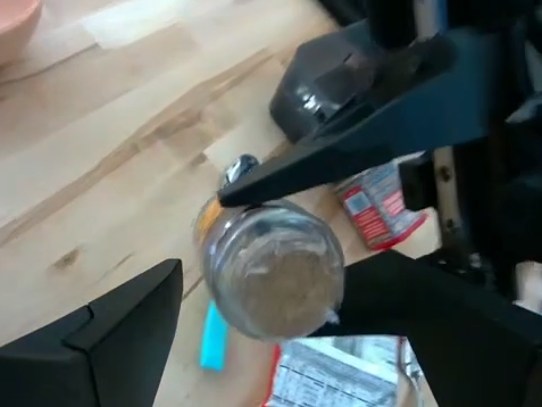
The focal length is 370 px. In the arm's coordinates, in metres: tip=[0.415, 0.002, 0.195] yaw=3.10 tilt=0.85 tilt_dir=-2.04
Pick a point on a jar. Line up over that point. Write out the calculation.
Jar: at (273, 270)
Going straight down, the gripper lands at: (289, 272)
Offset right in the picture: about -0.013 m
Offset up in the picture: about -0.005 m
Picture right, in the arm's axes = (cos(yaw), sin(yaw)) = (cos(3.10), sin(3.10)) = (-0.999, 0.042)
Picture up, in the arm's axes = (-sin(yaw), cos(yaw)) = (-0.042, -0.999)
Move = offset right * picture right + offset up * picture up = -0.013 * (-0.999, 0.042) + (-0.005) * (-0.042, -0.999) = (0.013, 0.004) m
Target = tip + move = (0.415, 0.002) + (0.013, 0.004) = (0.428, 0.006) m
Distance to move = sqrt(0.013^2 + 0.004^2) = 0.014 m
Lined up before the move (within 0.02 m)? 0.014 < 0.02, so yes
